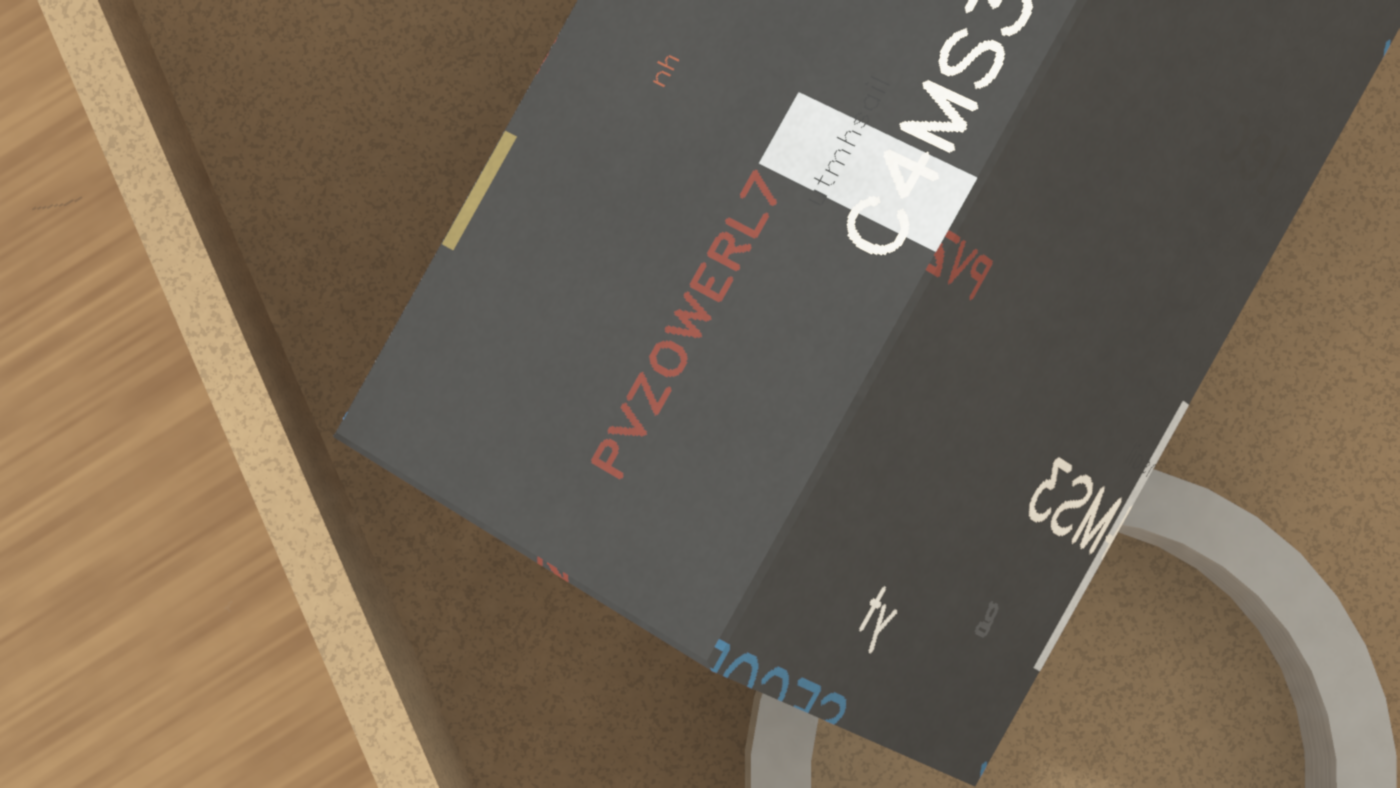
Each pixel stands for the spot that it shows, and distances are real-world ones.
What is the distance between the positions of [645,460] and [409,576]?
102 millimetres

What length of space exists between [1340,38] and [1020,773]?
12.5cm

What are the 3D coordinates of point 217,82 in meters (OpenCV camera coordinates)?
(-0.073, -0.047, 0.541)

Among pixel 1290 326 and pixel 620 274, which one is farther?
pixel 1290 326

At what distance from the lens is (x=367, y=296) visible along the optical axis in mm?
539

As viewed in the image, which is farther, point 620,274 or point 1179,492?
point 1179,492

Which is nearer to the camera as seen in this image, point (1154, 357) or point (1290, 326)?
point (1154, 357)

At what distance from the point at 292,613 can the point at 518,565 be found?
35 mm

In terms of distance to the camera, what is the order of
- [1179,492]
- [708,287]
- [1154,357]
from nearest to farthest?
[708,287]
[1154,357]
[1179,492]

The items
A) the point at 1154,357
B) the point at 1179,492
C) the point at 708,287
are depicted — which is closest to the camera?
the point at 708,287

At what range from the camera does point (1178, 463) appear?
540 mm

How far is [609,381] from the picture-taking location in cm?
44.9

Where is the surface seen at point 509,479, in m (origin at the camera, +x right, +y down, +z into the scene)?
(-0.024, 0.011, 0.453)

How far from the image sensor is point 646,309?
0.450 m

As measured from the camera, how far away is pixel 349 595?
0.465 m

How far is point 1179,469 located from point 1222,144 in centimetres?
8.4

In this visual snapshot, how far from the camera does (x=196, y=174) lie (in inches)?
20.24

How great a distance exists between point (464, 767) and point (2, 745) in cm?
7.0

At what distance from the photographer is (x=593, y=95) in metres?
0.464

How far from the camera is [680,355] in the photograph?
0.445 meters

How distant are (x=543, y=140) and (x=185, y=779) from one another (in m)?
0.129

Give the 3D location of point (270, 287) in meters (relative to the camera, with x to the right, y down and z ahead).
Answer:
(-0.065, -0.016, 0.539)

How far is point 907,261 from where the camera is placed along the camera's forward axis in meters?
0.432
